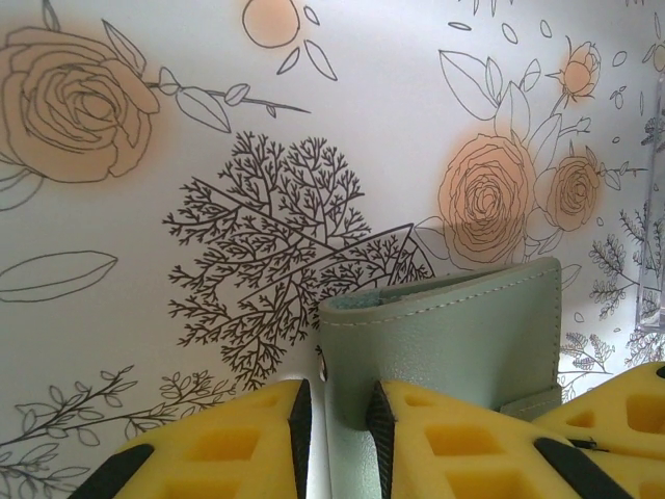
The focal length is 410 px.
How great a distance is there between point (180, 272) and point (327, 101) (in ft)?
0.166

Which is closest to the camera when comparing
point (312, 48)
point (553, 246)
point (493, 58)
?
point (312, 48)

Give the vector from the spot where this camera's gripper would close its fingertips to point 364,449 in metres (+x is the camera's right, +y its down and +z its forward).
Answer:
(0.005, 0.014, 0.004)

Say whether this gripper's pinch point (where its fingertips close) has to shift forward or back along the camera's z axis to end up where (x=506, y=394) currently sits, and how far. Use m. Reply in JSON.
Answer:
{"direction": "forward", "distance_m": 0.017}

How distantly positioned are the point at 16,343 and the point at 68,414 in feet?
0.057

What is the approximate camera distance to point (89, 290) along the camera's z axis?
78 millimetres

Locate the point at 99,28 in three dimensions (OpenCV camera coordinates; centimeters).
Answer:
(-4.2, -4.0, 7.2)

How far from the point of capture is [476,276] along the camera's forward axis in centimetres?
11.8

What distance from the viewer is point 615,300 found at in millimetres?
164

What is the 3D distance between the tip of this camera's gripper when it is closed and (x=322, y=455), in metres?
0.026

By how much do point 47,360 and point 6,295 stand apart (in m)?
0.014

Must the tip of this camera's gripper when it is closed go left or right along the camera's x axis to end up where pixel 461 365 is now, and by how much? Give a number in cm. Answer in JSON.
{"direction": "right", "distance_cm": 3.0}

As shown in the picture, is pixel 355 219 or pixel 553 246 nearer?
pixel 355 219

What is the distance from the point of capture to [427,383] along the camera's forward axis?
0.321ft

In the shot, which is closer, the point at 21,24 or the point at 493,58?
the point at 21,24

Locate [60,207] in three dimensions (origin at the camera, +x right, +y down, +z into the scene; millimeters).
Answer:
(-50, -8, 73)

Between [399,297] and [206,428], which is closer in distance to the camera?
[206,428]

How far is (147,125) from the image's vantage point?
0.078 m

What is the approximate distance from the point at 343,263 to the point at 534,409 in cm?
7.1

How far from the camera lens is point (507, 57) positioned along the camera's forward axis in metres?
0.116

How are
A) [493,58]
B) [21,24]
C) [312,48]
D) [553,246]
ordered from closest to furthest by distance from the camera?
[21,24] → [312,48] → [493,58] → [553,246]

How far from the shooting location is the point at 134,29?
74mm

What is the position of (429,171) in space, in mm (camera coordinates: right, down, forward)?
(25, -22, 110)

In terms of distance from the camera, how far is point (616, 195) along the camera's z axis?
152 mm

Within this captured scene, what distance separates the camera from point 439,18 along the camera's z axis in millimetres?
104

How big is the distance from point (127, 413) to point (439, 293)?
0.074 m
